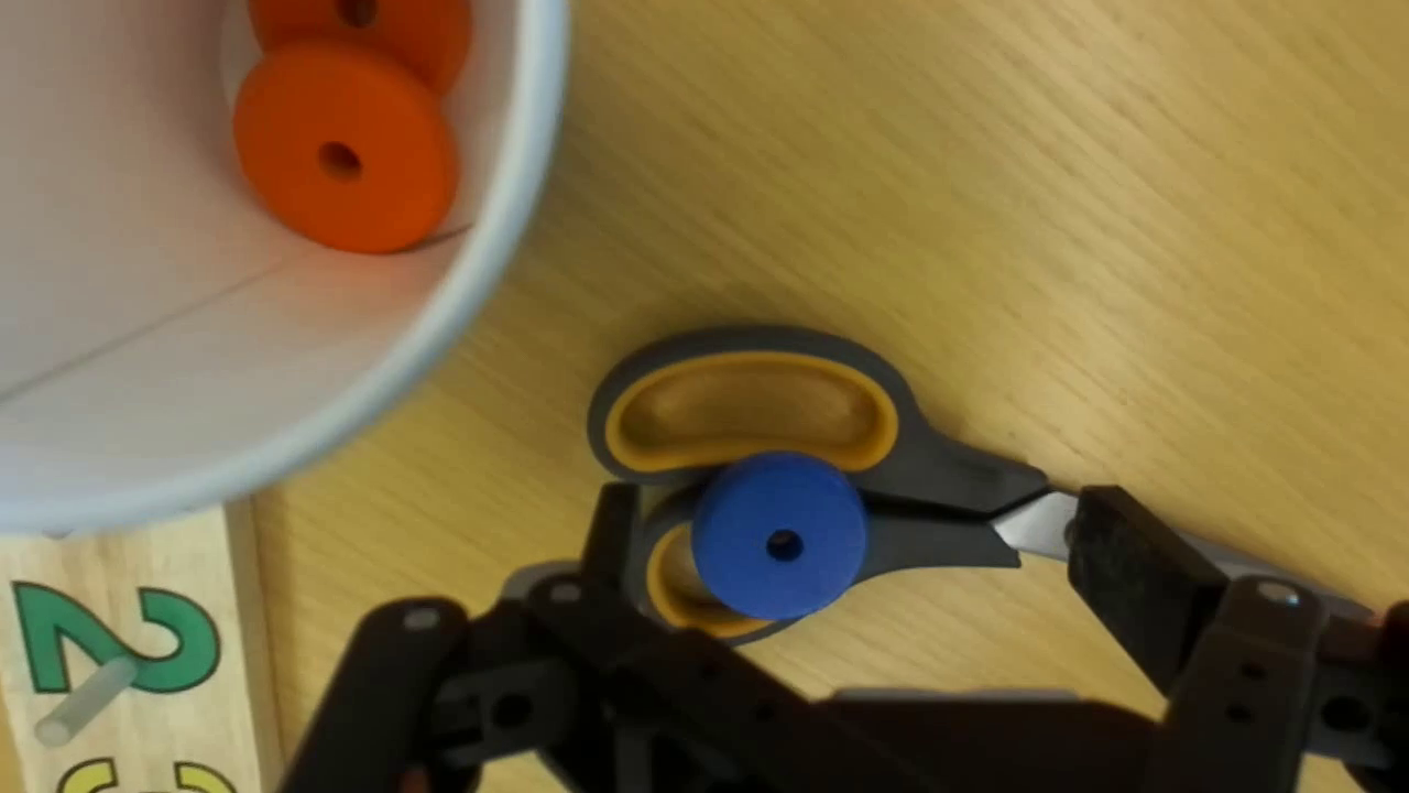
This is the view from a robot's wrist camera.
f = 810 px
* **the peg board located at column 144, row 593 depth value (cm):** 17.5
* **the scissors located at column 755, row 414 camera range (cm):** 18.1
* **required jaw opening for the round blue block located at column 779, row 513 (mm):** 35
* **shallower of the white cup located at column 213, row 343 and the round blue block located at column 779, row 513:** white cup
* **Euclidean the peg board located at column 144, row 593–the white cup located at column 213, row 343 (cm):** 10.4
